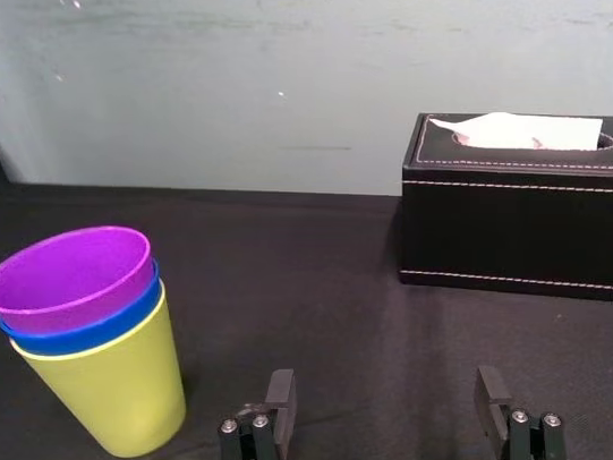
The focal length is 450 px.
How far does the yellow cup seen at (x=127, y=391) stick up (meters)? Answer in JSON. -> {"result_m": 0.080}
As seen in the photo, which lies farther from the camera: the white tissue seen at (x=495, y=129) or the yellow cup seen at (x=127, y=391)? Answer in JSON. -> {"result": "white tissue"}
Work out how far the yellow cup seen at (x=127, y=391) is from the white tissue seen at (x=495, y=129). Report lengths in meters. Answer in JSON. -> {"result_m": 0.283}
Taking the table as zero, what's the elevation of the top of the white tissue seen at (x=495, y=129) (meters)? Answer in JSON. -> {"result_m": 0.109}
